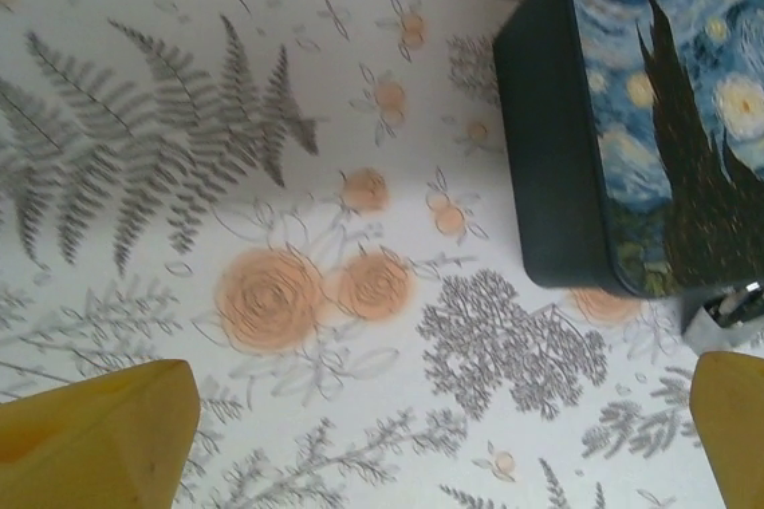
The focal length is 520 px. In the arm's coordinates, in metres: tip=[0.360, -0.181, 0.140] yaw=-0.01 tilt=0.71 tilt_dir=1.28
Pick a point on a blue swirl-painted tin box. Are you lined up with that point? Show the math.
Blue swirl-painted tin box: pixel (677, 66)
Spot straight below the gripper: (370, 341)
Offset right in the picture ≈ 0.094 m
Offset up in the picture ≈ 0.091 m
Picture right, in the arm's axes = (cos(yaw), sin(yaw)) = (cos(-0.01), sin(-0.01)) = (1.000, -0.010)
Picture up, in the arm's axes = (-sin(yaw), cos(yaw)) = (0.010, 1.000)
Move = offset right · picture right + offset up · picture up = 0.094 · (1.000, -0.010) + 0.091 · (0.010, 1.000) = (0.095, 0.090) m
Goal = tip + move = (0.360, -0.181) + (0.095, 0.090) = (0.455, -0.091) m
Length of the move = √(0.095² + 0.090²) = 0.131 m
Lined up (within 0.02 m)? 0.131 ≥ 0.02, so no
